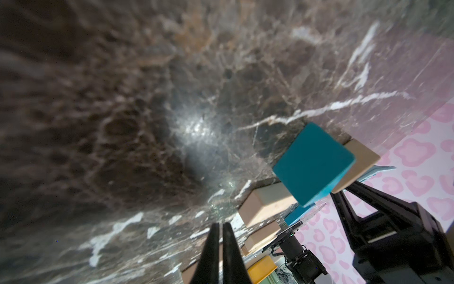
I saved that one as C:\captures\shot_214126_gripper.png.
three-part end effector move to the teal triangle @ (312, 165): right 52 millimetres, then up 35 millimetres, then forward 14 millimetres
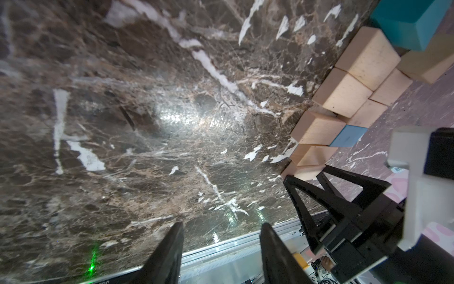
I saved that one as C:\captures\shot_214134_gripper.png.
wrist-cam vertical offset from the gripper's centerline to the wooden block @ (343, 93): up 61 millimetres
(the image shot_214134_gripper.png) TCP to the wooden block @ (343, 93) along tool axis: 80 millimetres
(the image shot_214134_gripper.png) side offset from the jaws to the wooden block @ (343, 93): right 107 millimetres
